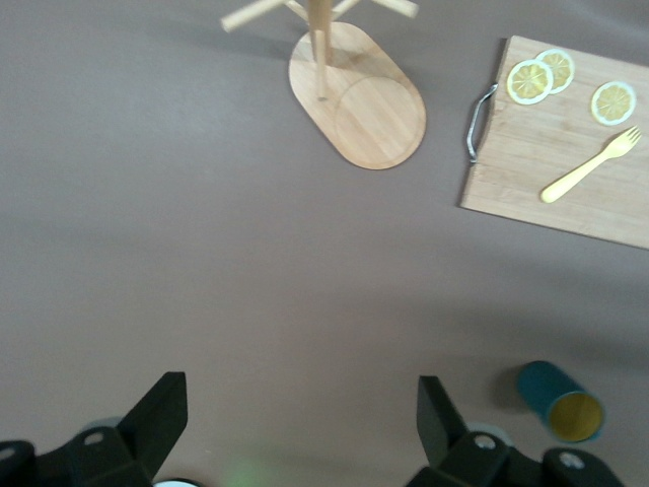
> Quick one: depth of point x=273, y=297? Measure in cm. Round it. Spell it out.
sixty-two centimetres
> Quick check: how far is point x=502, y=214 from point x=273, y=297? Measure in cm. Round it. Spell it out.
thirty-seven centimetres
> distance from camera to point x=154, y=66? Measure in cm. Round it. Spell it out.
fifty-five centimetres
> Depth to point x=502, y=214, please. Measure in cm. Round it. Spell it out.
fifty-seven centimetres
